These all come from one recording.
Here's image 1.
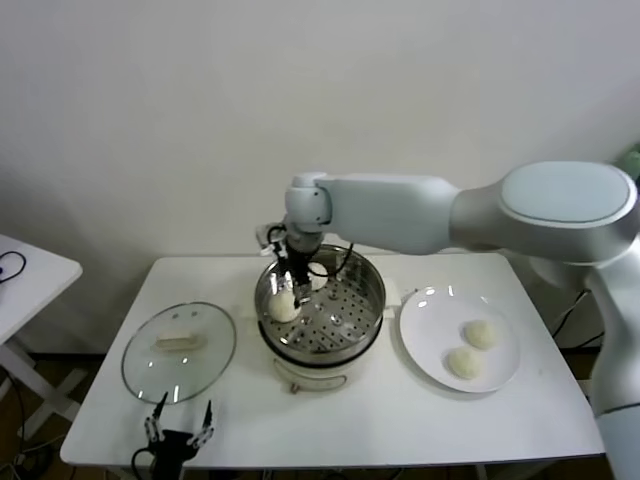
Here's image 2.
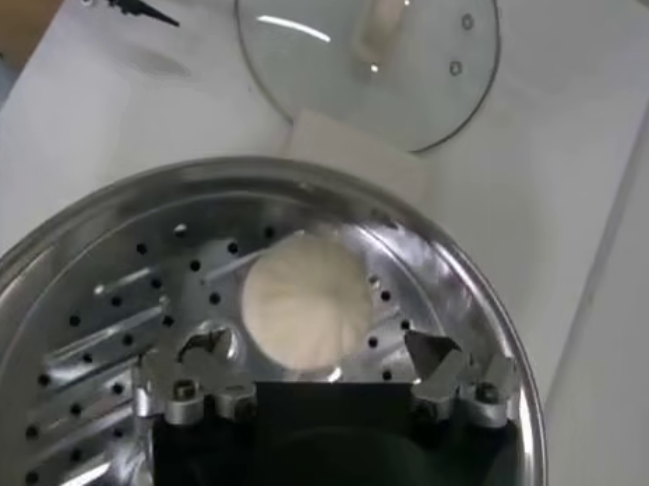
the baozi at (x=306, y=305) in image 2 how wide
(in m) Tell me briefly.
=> roughly 0.074 m
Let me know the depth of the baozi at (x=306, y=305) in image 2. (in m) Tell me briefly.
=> The baozi at (x=306, y=305) in image 2 sits about 0.245 m away.
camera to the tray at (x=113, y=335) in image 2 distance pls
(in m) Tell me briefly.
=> Roughly 0.264 m from the viewpoint.
